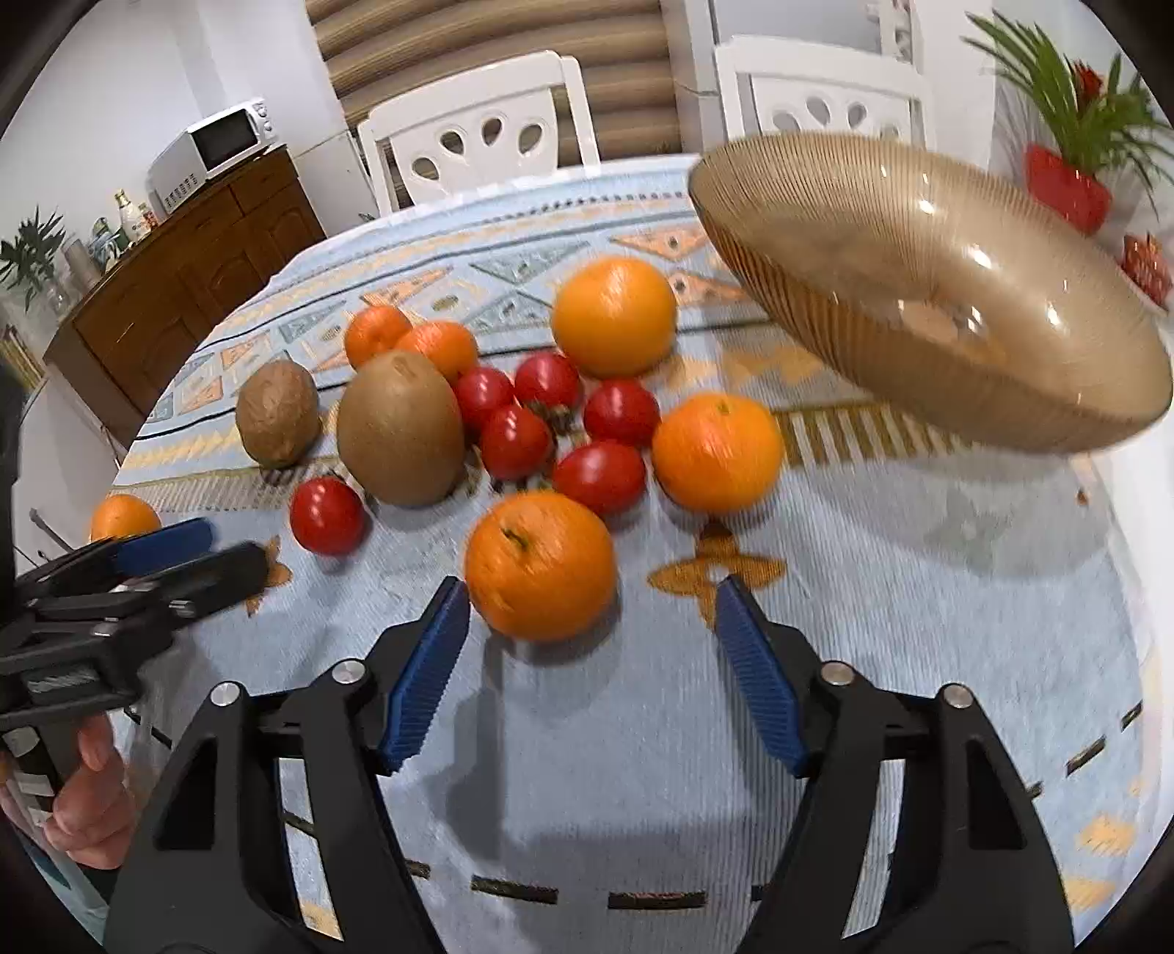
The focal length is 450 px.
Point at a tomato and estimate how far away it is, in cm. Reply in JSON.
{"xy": [601, 475], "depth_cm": 14.7}
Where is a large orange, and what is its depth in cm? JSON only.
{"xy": [540, 558], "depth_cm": 11.8}
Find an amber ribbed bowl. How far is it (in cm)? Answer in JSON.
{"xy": [947, 293], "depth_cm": 20.1}
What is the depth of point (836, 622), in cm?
12.2
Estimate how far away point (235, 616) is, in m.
0.162
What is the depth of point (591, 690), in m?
0.126
